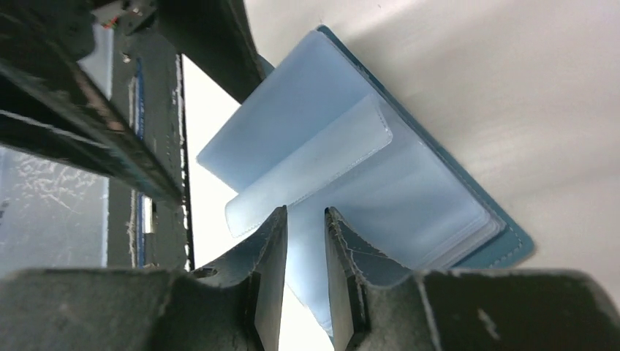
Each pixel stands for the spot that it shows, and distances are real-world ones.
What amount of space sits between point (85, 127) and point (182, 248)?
16.4 cm

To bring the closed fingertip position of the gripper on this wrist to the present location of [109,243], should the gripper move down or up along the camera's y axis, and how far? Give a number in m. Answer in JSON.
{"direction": "down", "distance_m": 0.047}

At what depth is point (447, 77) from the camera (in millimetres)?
160

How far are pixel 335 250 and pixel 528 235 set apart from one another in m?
0.091

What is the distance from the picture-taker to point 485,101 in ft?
0.488

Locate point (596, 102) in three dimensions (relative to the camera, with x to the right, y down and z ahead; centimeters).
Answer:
(11.6, -3.0, 12.6)

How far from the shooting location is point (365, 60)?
18.8cm

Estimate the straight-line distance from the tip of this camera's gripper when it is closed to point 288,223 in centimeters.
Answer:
1.2

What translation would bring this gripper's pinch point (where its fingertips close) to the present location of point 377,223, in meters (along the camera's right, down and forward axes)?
(0.034, 0.005, -0.001)

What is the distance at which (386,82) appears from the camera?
0.178 m

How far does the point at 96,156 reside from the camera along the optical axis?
0.124m

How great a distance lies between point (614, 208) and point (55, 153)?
215mm

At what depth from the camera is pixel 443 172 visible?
14.2cm

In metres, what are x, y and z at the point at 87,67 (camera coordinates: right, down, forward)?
(-0.287, -0.142, 0.407)

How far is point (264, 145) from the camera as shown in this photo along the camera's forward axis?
0.164 m

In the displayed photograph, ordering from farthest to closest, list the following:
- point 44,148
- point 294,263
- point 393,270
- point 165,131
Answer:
1. point 165,131
2. point 294,263
3. point 44,148
4. point 393,270

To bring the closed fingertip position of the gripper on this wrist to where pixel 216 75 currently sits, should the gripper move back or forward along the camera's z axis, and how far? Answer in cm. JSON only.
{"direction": "forward", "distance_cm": 2.0}

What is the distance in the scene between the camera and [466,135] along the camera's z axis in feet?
0.493

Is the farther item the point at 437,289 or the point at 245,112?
the point at 245,112

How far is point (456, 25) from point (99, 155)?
17.7 centimetres

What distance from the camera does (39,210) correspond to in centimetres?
40.7

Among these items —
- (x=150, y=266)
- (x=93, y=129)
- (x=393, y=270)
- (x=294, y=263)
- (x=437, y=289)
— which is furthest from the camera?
(x=150, y=266)

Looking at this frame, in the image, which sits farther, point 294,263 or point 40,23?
point 294,263

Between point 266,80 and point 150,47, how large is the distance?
241mm

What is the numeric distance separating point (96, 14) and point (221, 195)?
13.1 centimetres

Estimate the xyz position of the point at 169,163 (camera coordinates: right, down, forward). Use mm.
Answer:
(-122, -12, 276)

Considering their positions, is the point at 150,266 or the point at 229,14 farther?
the point at 150,266
